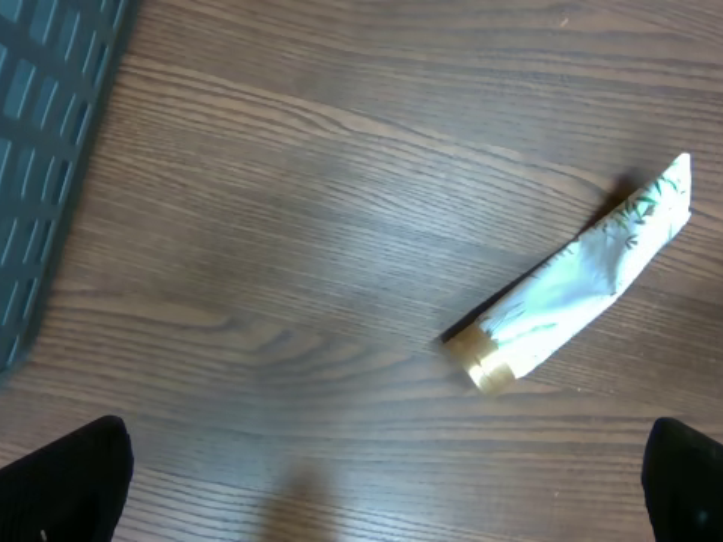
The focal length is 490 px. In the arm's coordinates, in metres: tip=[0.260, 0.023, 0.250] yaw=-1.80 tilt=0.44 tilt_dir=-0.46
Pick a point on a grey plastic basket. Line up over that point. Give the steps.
Grey plastic basket: pixel (8, 62)
Going straight down, the gripper lands at: (339, 310)
Gap right in the picture ~ -0.142 m
Gap up in the picture ~ 0.117 m
Picture right, in the arm's axes = (cos(yaw), sin(yaw)) = (cos(-1.80), sin(-1.80)) = (-0.227, -0.974)
Picture up, in the arm's axes = (-sin(yaw), cos(yaw)) = (0.974, -0.227)
Move = gap right * picture right + gap up * picture up = -0.142 * (-0.227, -0.974) + 0.117 * (0.974, -0.227) = (0.146, 0.112) m
Target = tip + move = (0.260, 0.023) + (0.146, 0.112) = (0.406, 0.135) m
Length of the move = sqrt(0.146**2 + 0.112**2) = 0.184 m
Lined up to begin with (within 0.02 m)? 0.184 >= 0.02, so no
